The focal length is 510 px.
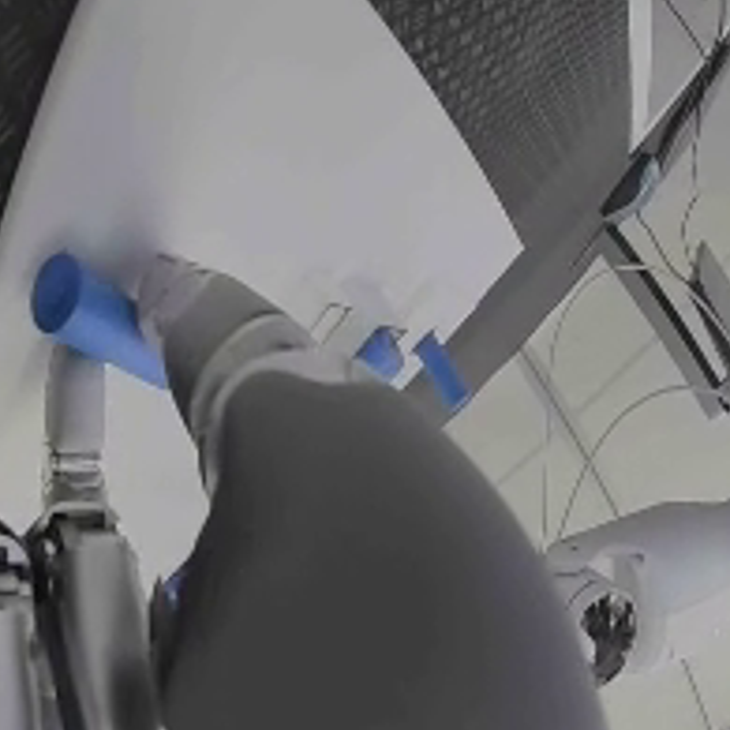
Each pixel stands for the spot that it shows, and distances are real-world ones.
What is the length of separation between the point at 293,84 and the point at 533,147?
197 millimetres

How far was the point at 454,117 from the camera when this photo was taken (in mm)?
180

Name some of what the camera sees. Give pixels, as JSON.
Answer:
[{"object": "small light blue cylindrical peg", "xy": [87, 305]}]

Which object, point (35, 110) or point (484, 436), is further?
point (484, 436)

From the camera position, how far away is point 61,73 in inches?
2.61

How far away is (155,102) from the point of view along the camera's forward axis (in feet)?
0.272

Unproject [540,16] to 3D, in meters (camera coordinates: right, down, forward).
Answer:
(0.071, -0.103, 0.180)

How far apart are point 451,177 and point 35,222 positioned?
0.550ft

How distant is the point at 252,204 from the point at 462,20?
0.262 feet

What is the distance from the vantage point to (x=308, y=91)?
0.115m

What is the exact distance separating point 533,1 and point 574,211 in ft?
1.186

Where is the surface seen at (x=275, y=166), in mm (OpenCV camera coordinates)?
(-20, -39, 122)

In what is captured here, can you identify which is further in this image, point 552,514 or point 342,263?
point 552,514

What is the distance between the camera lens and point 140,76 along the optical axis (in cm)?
7.7

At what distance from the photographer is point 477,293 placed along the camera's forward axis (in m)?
0.385

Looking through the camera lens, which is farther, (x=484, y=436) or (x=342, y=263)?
(x=484, y=436)

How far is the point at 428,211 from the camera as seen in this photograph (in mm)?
215

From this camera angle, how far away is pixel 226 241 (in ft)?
0.412
